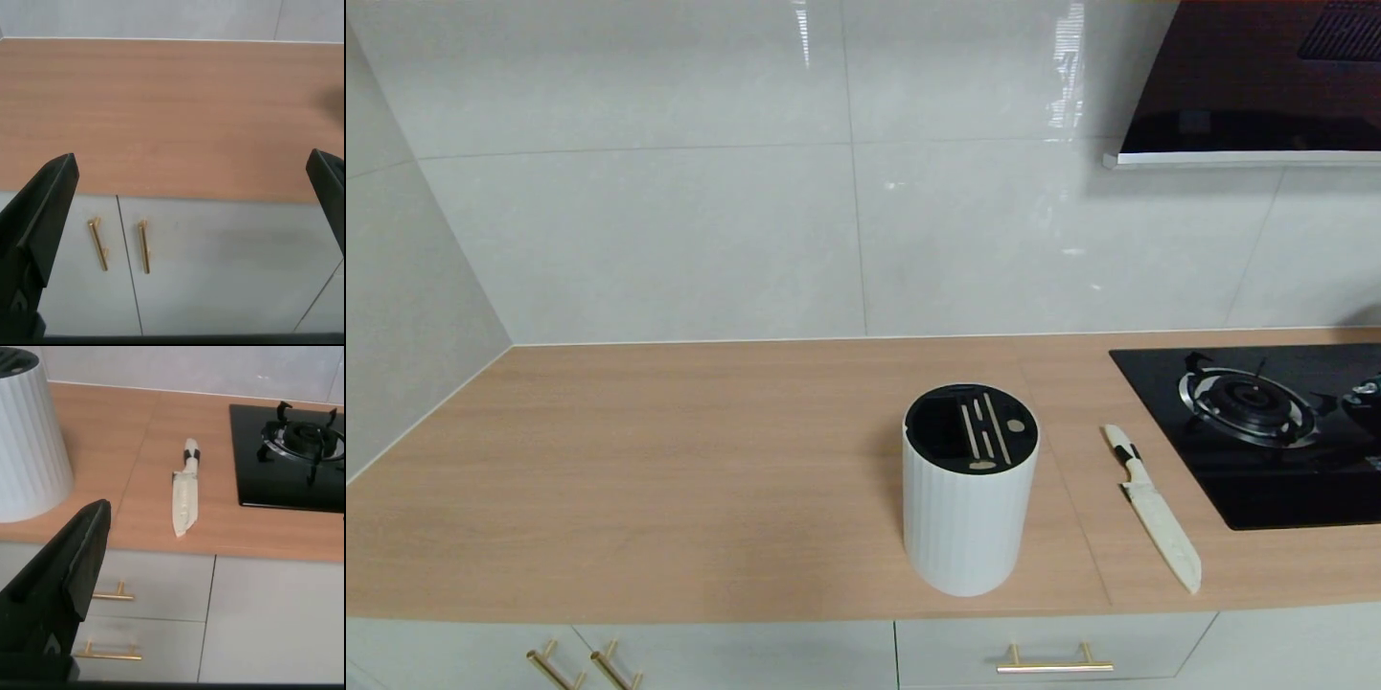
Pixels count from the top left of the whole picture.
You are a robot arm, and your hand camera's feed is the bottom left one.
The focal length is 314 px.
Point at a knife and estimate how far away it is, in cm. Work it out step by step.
Location: (185, 497)
Edge pixels: (172, 487), (196, 488)
Span in pixels = sqrt((196 - 172)^2 + (488 - 487)^2) = 24 px
True span ≈ 4.3 cm
Depth = focal length * true span / span in pixels = 314 * 4.3 / 24 = 56.3 cm
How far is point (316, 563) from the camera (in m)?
0.532
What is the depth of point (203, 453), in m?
0.644
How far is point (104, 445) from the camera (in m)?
0.633
